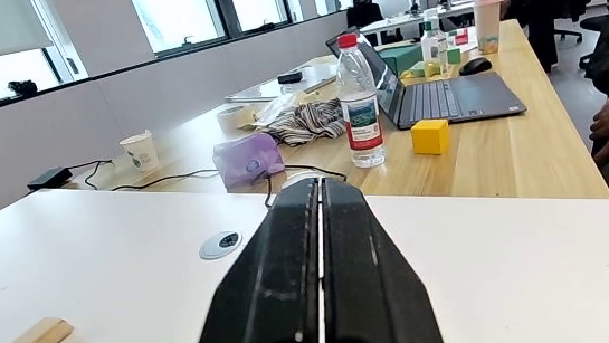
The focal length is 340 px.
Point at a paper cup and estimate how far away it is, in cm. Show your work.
Location: (140, 149)
Endpoints: (134, 136), (147, 170)
Size in pixels = √((147 - 134)² + (170 - 136)²) = 36 px
True size ≈ 8.9 cm
Depth = focal length · true size / size in pixels = 340 · 8.9 / 36 = 84.1 cm
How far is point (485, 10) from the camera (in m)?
1.125
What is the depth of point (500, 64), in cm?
101.1
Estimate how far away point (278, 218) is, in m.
0.075
